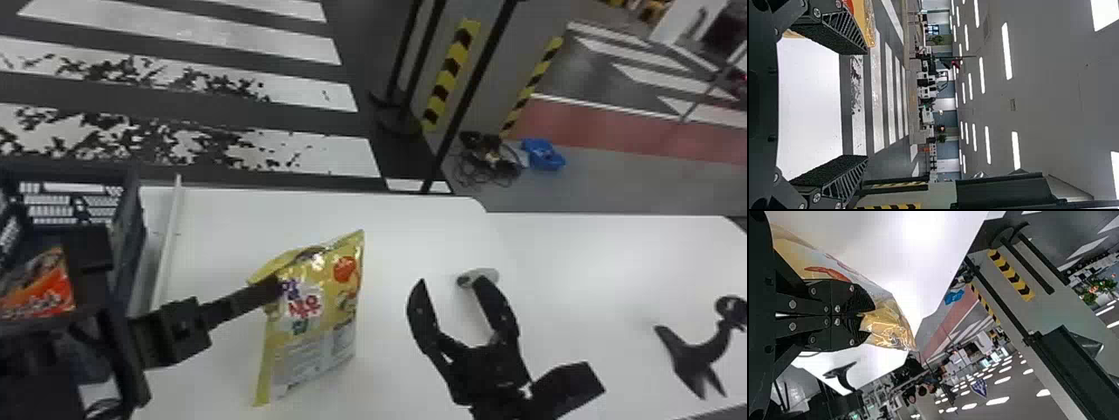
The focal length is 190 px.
| farther item, the surface at (968,18) vs the surface at (982,49) | surface at (968,18) |
| farther item, the surface at (861,79) vs the surface at (793,66) | surface at (861,79) |
| farther item, the surface at (1011,26) vs the surface at (1059,114) | surface at (1011,26) |
